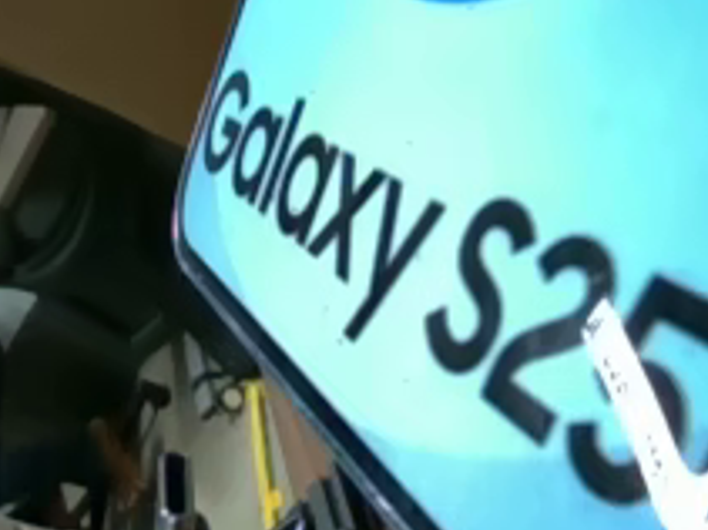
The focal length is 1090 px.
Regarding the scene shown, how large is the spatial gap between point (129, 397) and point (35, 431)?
0.801ft

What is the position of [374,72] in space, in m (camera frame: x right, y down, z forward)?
(0.001, -0.012, 0.071)

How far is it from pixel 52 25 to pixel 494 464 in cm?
79.0

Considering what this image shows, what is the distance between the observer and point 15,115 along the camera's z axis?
218.7 centimetres

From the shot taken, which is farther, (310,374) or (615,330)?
(310,374)

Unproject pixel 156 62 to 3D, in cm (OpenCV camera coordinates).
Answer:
(-15.1, -15.3, 82.5)

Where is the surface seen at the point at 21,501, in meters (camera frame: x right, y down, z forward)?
(-0.835, 0.596, 2.619)

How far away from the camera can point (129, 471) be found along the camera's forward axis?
2522 millimetres

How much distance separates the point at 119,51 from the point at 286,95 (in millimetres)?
762

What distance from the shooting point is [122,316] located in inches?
66.06

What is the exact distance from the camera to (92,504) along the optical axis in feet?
8.614

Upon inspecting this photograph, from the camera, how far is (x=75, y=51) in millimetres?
800

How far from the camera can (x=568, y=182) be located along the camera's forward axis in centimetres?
5.1

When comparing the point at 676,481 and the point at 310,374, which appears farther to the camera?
the point at 310,374

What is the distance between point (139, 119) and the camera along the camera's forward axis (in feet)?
2.781

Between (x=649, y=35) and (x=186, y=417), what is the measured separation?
237.8cm

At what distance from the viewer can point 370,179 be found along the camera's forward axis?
0.067 metres

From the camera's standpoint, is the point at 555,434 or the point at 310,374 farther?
the point at 310,374

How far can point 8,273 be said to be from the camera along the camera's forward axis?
1.750 m

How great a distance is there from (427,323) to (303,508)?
508mm

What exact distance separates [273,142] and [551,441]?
0.042 metres
